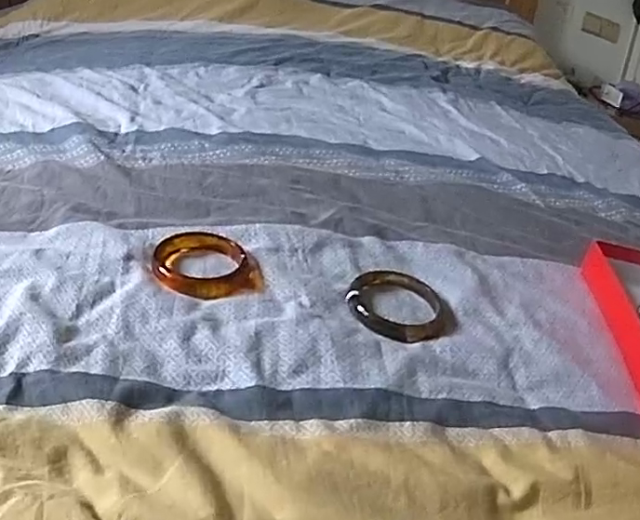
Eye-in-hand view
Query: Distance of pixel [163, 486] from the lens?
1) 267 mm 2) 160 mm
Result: 1) 267 mm
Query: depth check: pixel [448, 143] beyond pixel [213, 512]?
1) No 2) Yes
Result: 2) Yes
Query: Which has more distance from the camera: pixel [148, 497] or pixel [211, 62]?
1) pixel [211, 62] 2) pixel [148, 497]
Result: 1) pixel [211, 62]
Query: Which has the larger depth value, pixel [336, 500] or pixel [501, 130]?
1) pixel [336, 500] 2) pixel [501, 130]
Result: 2) pixel [501, 130]
